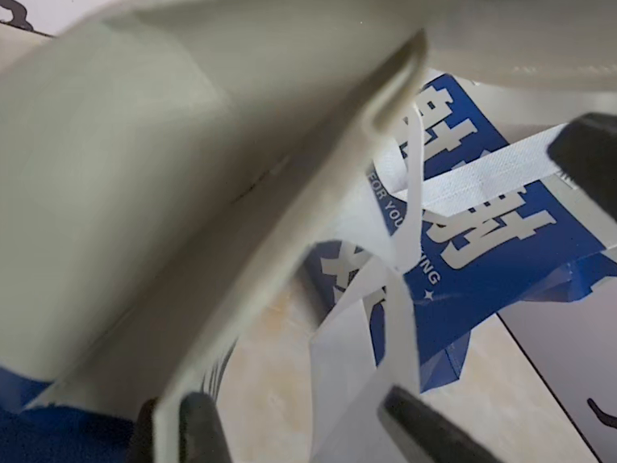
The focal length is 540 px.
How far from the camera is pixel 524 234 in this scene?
1.255 ft

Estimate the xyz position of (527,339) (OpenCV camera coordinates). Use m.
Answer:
(0.238, 0.106, 0.748)

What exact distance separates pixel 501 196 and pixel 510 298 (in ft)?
0.20

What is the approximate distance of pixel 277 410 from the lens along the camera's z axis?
0.38 meters

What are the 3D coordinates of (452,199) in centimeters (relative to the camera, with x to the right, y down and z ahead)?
(8.8, -2.3, 39.0)

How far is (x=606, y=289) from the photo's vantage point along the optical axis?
0.70 meters

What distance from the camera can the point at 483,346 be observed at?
2.008 ft

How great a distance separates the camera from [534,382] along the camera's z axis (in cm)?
62.8

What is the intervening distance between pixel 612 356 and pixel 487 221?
37.7 centimetres

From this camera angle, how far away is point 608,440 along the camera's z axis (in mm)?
696

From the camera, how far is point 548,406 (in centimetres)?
61.5

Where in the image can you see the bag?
(58, 179)

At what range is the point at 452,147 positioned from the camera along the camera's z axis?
1.365 feet
